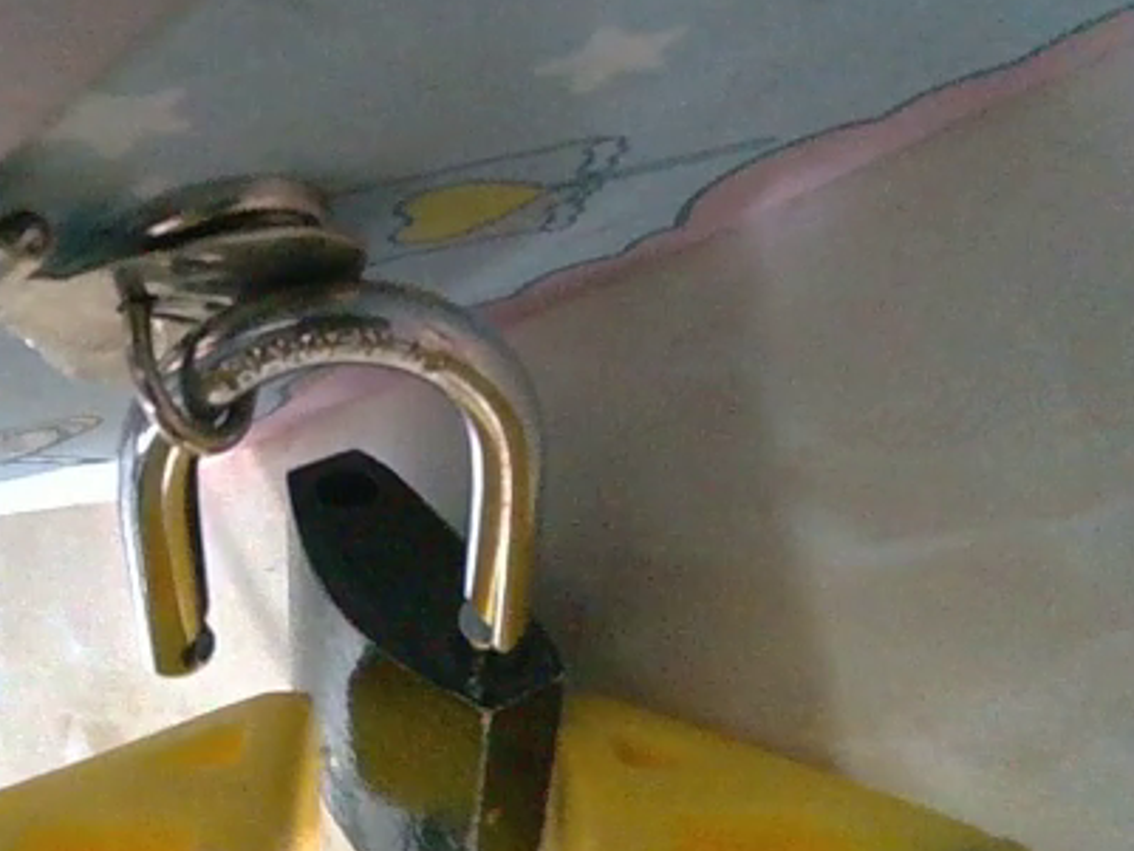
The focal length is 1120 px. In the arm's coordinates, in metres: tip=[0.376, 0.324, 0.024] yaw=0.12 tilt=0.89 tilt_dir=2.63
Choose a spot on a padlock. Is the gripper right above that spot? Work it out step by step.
Padlock: pixel (428, 725)
Going straight down, the gripper lands at: (429, 748)
Gap right in the image ≈ 0.008 m
Gap up in the image ≈ 0.006 m
Image right, in the arm's axes = (cos(yaw), sin(yaw)) = (cos(0.12), sin(0.12)) = (0.993, 0.120)
Image up, in the arm's axes = (-sin(yaw), cos(yaw)) = (-0.120, 0.993)
Move = gap right × image right + gap up × image up = 0.008 × (0.993, 0.120) + 0.006 × (-0.120, 0.993) = (0.007, 0.007) m
Goal = tip + move = (0.376, 0.324) + (0.007, 0.007) = (0.383, 0.331) m
Distance to move = √(0.007² + 0.007²) = 0.010 m
Lined up (within 0.02 m)? 0.010 < 0.02, so yes
